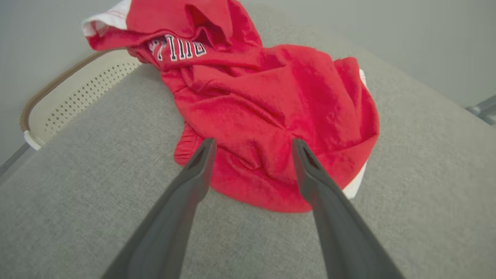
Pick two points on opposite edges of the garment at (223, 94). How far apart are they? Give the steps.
Actual size ≈ 26.4 cm
Opposite edges: (83, 25), (365, 164)
Size in the image = √((365 - 83)² + (164 - 25)²) = 314 px
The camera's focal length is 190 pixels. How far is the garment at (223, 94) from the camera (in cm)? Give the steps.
Depth = focal length · actual size / size in the image = 190 · 26.4 / 314 = 16.0 cm
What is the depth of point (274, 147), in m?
0.152
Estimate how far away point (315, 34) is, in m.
0.292
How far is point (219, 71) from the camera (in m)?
0.169
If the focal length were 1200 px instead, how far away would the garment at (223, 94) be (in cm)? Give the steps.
Depth = focal length · actual size / size in the image = 1200 · 26.4 / 314 = 100.9 cm
